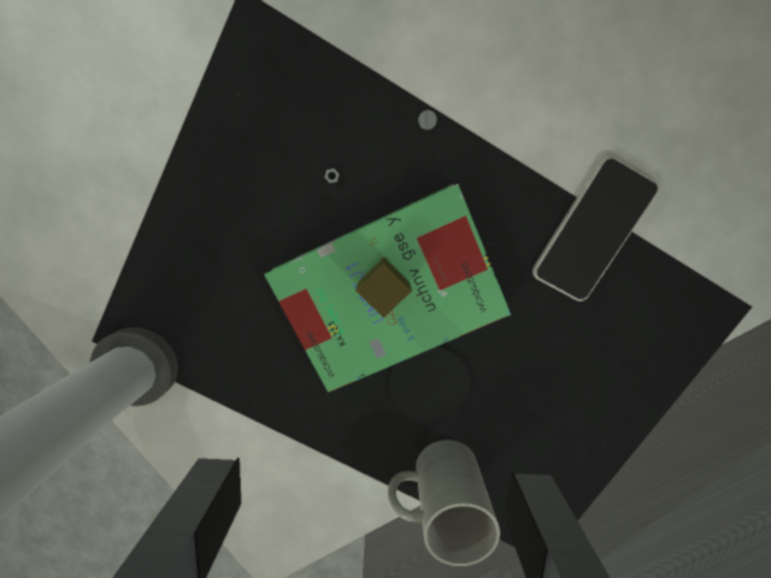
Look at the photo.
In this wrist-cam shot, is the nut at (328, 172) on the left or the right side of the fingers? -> left
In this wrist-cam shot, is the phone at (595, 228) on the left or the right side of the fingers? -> right
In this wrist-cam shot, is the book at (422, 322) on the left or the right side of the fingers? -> right
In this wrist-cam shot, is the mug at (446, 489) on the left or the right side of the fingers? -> right
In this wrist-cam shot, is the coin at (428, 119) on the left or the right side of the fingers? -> right
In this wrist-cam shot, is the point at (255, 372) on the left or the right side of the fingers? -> left
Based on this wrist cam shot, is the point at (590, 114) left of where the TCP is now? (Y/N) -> N
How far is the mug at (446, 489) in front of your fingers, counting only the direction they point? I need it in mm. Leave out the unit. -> 248
